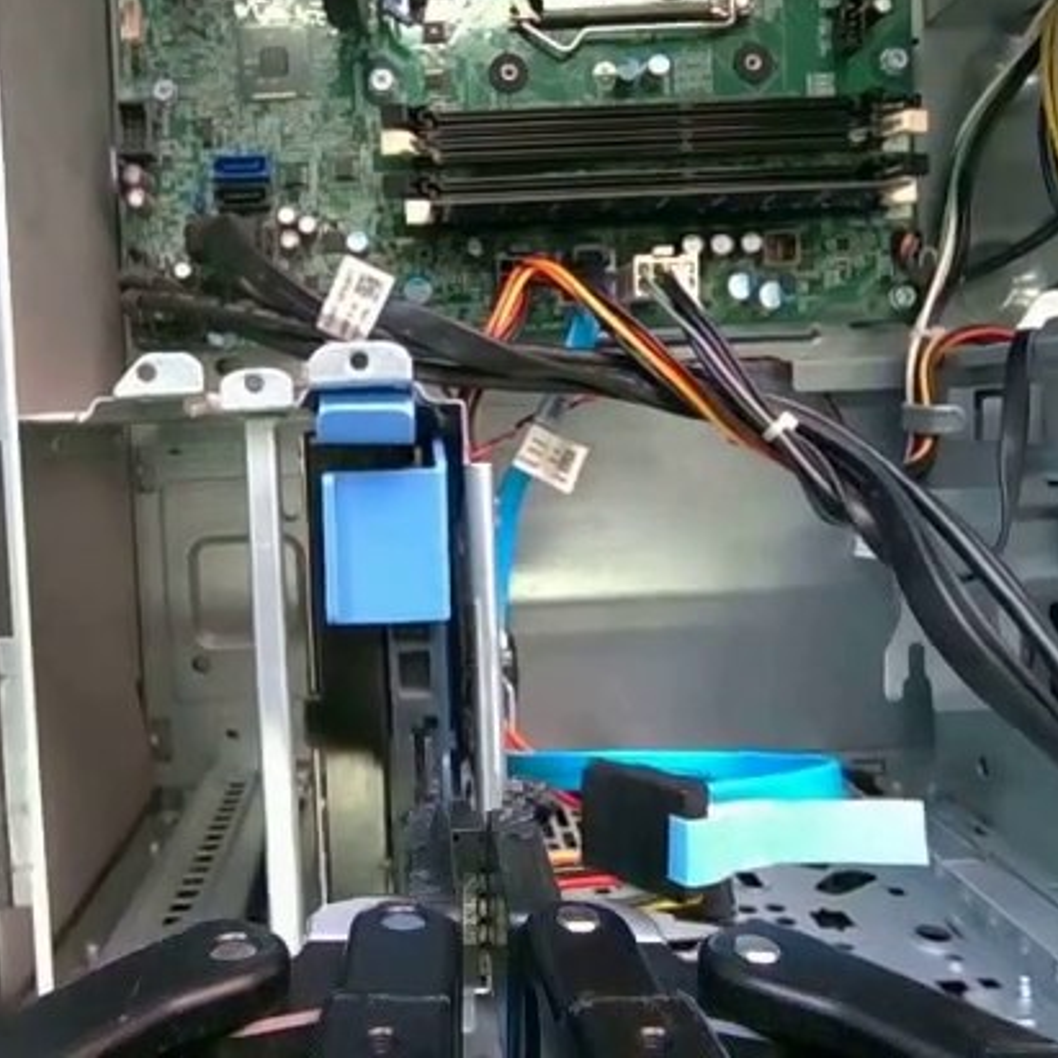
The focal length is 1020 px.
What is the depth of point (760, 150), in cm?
30.5
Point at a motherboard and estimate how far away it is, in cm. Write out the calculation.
Pixel: (446, 52)
Edge pixels: (117, 74), (912, 74)
Size in the image = 912 - 117 = 795 px
Physical size: about 24.3 cm
Depth = focal length * physical size / size in the image = 1020 * 24.3 / 795 = 31.2 cm
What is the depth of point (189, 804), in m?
0.33
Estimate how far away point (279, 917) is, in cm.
17.8
